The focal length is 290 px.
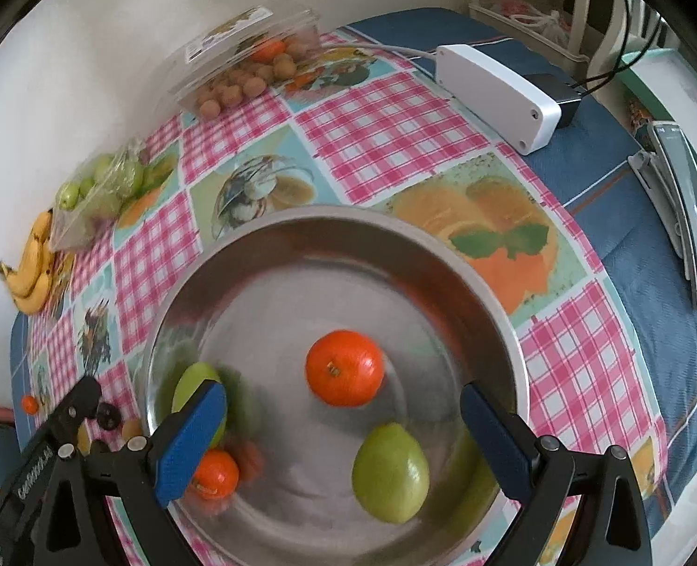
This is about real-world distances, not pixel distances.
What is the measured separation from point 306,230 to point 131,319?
194 millimetres

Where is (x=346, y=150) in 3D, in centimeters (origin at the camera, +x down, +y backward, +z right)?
(-10.4, -20.7, -0.1)

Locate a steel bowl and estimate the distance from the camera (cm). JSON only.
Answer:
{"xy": [436, 241], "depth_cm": 13.6}

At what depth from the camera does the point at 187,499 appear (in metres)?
0.126

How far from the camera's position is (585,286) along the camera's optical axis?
139mm

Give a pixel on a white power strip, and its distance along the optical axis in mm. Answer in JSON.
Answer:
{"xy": [496, 97], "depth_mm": 162}

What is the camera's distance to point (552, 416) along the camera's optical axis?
0.400 ft

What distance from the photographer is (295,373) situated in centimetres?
16.5

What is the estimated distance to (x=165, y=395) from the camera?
15.8 cm

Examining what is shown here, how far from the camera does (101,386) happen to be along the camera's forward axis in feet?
0.655

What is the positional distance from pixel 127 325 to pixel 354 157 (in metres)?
0.252

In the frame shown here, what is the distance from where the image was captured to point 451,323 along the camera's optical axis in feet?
0.471

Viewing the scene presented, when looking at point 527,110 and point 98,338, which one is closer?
point 527,110

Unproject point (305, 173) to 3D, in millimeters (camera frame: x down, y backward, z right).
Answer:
(-85, -208, -33)

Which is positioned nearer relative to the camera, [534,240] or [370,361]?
[370,361]

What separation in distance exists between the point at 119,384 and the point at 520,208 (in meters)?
0.365

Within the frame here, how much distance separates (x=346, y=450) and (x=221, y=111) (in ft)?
1.173

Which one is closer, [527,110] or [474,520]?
[474,520]

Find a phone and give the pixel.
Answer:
[683, 204]

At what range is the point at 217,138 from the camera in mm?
248
